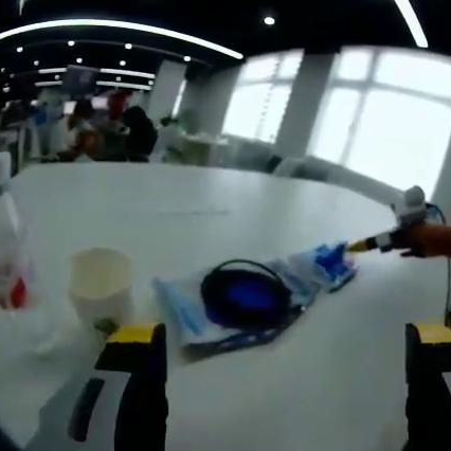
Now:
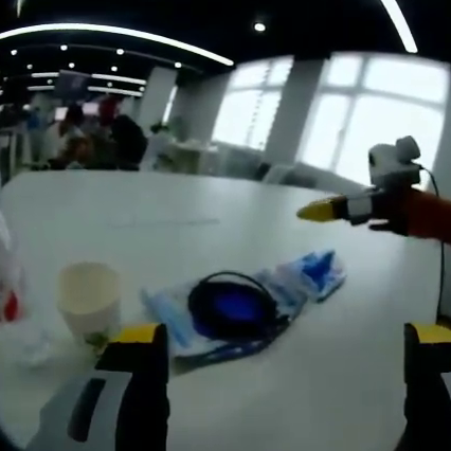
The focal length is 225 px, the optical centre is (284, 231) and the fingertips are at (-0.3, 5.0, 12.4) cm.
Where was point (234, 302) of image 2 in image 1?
[247, 290]
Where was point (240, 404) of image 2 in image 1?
[253, 394]
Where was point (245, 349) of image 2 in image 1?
[258, 338]
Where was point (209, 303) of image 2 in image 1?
[222, 291]
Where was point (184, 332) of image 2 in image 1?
[197, 320]
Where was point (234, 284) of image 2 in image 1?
[247, 272]
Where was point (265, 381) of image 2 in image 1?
[276, 372]
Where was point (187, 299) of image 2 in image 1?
[200, 286]
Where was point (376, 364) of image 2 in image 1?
[387, 355]
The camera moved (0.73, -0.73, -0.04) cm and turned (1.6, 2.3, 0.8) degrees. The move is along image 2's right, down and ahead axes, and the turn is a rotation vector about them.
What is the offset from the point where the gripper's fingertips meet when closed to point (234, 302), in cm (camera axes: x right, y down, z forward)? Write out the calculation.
Match in image 1: (247, 290)
Lens distortion: small
Without the rotation = (247, 290) rotated by (-1.6, -2.3, -0.8) degrees = (238, 298)
Disparity in x = 238 − 234 = 4 px, too small to triangulate
Depth ≈ 28.0 cm
Right of the camera ≈ -6.6 cm
Down from the camera ≈ 9.3 cm
From the fingertips = (right, down, depth) − fingertips = (-6.6, 9.3, 28.0) − (-0.3, 5.0, 12.4) = (-6.3, 4.3, 15.6) cm
If I closed now, would that point be between the fingertips? no
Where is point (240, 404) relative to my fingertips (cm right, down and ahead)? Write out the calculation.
Match in image 1: (253, 394)
Lens distortion: too large to triangulate
Depth ≈ 16.0 cm
Right of the camera ≈ -4.0 cm
Down from the camera ≈ 16.1 cm
From the fingertips = (right, down, depth) − fingertips = (-4.0, 16.1, 16.0) − (-0.3, 5.0, 12.4) = (-3.7, 11.1, 3.6) cm
If I closed now, would that point be between the fingertips? no
